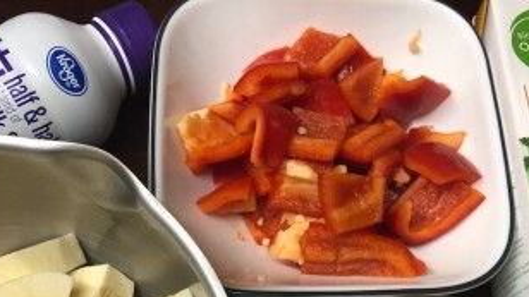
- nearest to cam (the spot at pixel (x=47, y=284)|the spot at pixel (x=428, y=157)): The spot at pixel (x=47, y=284)
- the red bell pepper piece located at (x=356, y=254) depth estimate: 56.6 cm
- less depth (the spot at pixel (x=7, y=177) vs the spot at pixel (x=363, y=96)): The spot at pixel (x=7, y=177)
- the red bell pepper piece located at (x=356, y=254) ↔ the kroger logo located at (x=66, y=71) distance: 14.5 cm
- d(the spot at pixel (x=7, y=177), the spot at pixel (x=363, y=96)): 18.5 cm
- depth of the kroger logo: 55.0 cm
